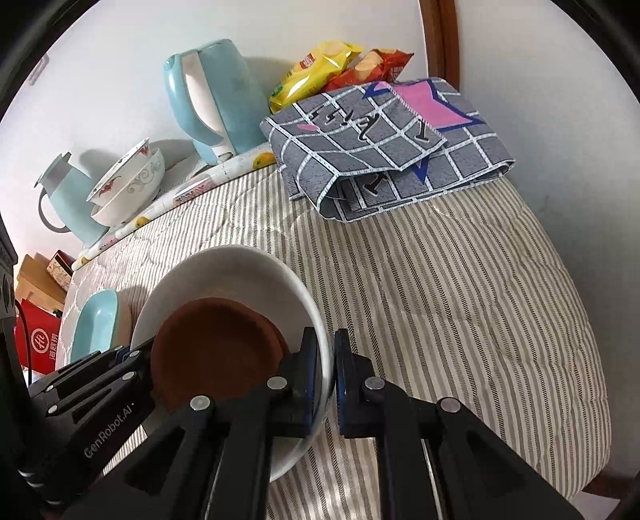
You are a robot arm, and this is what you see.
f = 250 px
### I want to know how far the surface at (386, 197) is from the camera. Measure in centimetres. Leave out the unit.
23.6

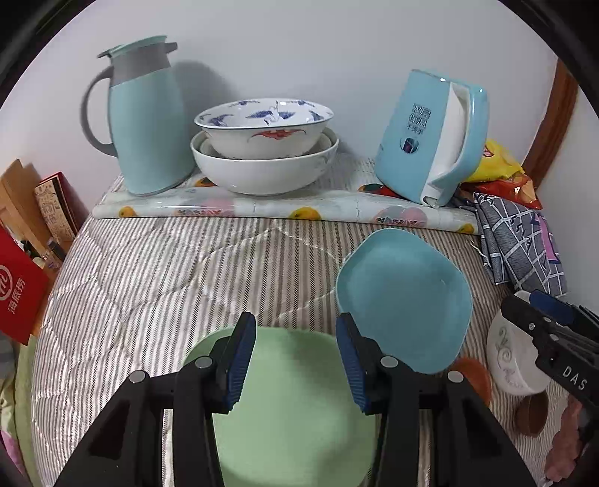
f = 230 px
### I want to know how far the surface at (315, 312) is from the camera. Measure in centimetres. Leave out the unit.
21.0

